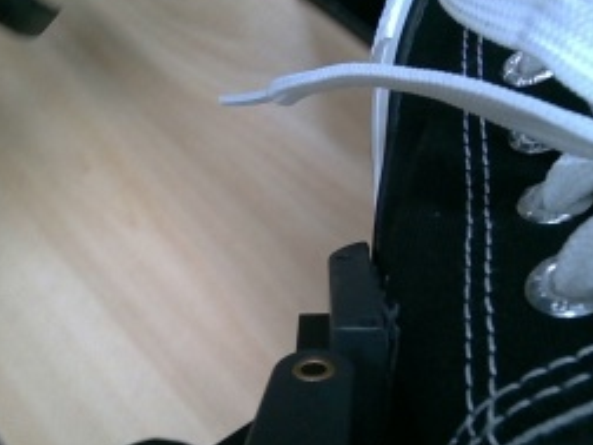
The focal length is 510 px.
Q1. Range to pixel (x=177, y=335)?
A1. Pixel (x=177, y=335) sits about 27.6 centimetres away.

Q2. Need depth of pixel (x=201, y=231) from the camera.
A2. The depth is 29.4 centimetres.

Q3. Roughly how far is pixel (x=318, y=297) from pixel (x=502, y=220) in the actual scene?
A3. It's about 19.7 centimetres.

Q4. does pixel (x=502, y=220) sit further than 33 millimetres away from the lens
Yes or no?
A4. yes

